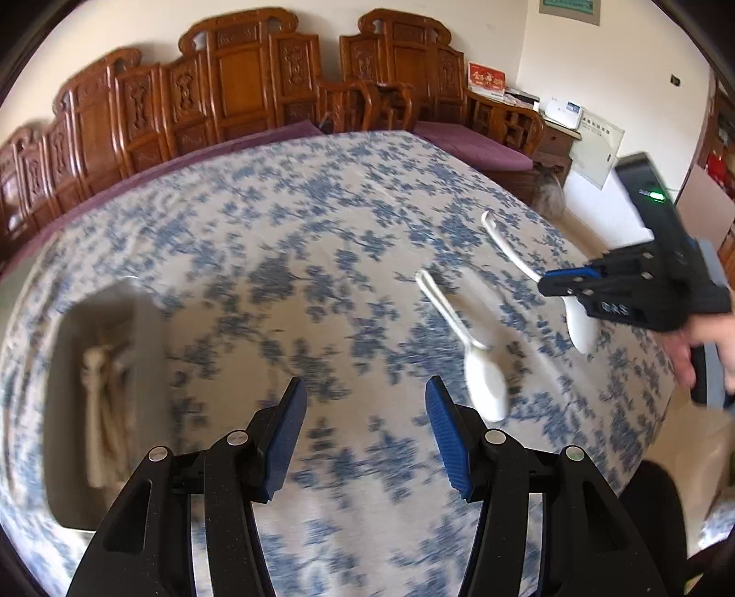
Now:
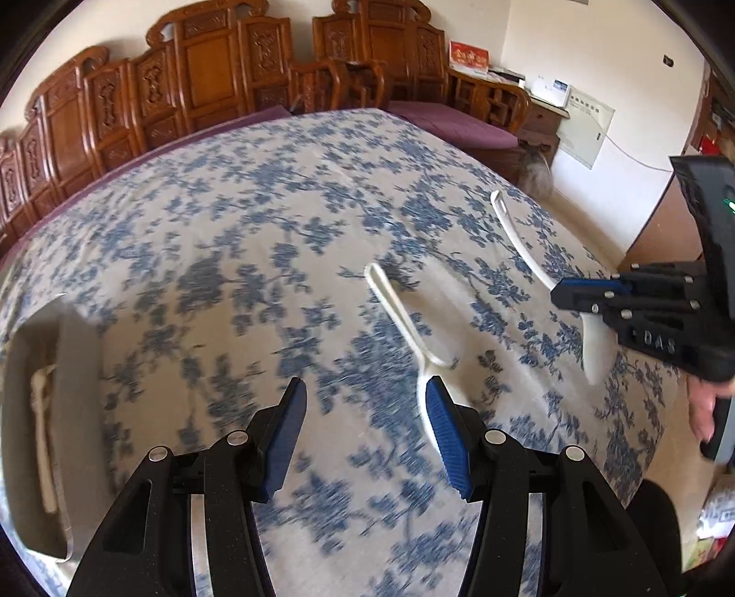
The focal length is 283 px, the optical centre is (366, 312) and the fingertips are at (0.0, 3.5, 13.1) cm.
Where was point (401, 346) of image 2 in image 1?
[449, 335]
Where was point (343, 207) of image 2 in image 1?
[391, 223]
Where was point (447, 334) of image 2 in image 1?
[483, 327]
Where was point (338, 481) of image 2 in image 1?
[406, 437]
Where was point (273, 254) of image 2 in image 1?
[336, 259]
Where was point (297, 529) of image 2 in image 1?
[371, 480]
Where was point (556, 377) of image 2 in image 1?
[567, 365]
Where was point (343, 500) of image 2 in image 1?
[410, 453]
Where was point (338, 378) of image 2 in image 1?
[402, 358]
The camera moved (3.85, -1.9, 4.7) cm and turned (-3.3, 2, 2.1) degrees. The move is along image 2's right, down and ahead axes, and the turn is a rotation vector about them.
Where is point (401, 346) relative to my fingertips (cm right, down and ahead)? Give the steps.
Same point in image 1: (449, 335)
Lens distortion: small
With the camera's turn undone = (449, 335) rotated by (3.3, -2, -2.1) degrees = (439, 316)
Disparity in x = 439 - 401 = 38 px
Pixels from centre = 439 - 366 = 73 px
Depth = (focal length × move right - pixels from centre × move ahead) / disparity = (283 × 3.85 - 73 × 4.7) / 38 = (1089.55 - 343.1) / 38 = 746.45 / 38 = 19.6 cm
Right of the camera = (x - centre x) × depth / focal length = (401 - 366) × 19.6 / 283 = 2.4 cm
Down from the camera = (y - centre y) × depth / focal length = (346 - 312) × 19.6 / 283 = 2.4 cm
Offset = (right, down, depth) - fingertips = (2.4, 2.4, 19.6) - (0.0, 3.5, 13.1) = (2.4, -1.1, 6.5) cm
Is that point where the fingertips would close? no
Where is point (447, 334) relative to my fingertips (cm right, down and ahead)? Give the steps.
Same point in image 1: (483, 327)
Lens distortion: small
With the camera's turn undone = (483, 327) rotated by (3.3, -2, -2.1) degrees = (472, 307)
Disparity in y = 307 - 334 = -27 px
Pixels from centre = 307 - 312 = -5 px
Depth = (focal length × move down - pixels from centre × move ahead) / disparity = (283 × (-1.9) - (-5) × 4.7) / (-27) = (-537.7 - (-23.5)) / (-27) = -514.2 / (-27) = 19.0 cm
Right of the camera ≈ 5.6 cm
Down from the camera ≈ 1.5 cm
Offset = (right, down, depth) - fingertips = (5.6, 1.5, 19.0) - (0.0, 3.5, 13.1) = (5.6, -2.0, 5.9) cm
Is that point where the fingertips would close? no
